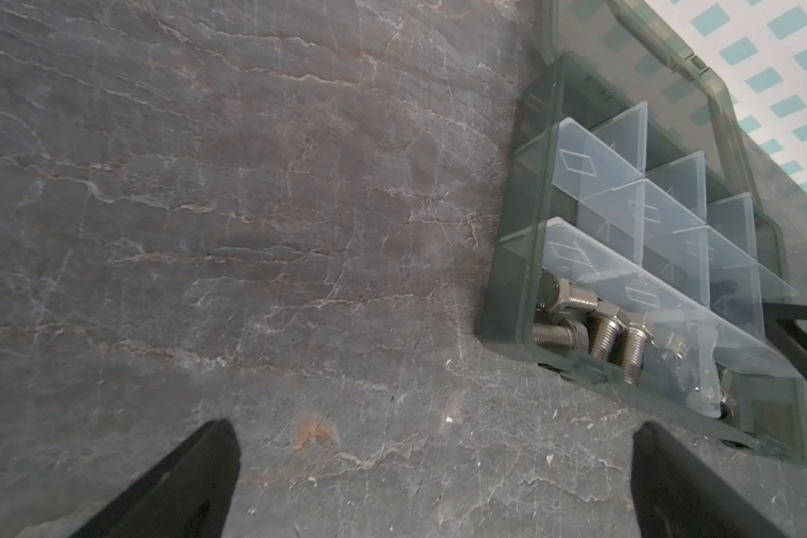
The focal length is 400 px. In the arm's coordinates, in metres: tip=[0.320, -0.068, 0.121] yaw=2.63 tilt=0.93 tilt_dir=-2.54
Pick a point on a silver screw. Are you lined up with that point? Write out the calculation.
Silver screw: pixel (562, 296)
Where the gripper would land if lowered straight down: (303, 409)
Error right in the image ~ 0.147 m
Error up in the image ~ 0.055 m
Image right, in the arm's axes = (cos(yaw), sin(yaw)) = (cos(2.63), sin(2.63)) = (-0.872, 0.490)
Image up, in the arm's axes = (-sin(yaw), cos(yaw)) = (-0.490, -0.872)
Move = error right * image right + error up * image up = 0.147 * (-0.872, 0.490) + 0.055 * (-0.490, -0.872) = (-0.155, 0.024) m
Target = tip + move = (0.320, -0.068) + (-0.155, 0.024) = (0.165, -0.044) m
Length of the move = sqrt((-0.155)**2 + 0.024**2) = 0.157 m
Lined up (within 0.02 m)? 0.157 >= 0.02, so no
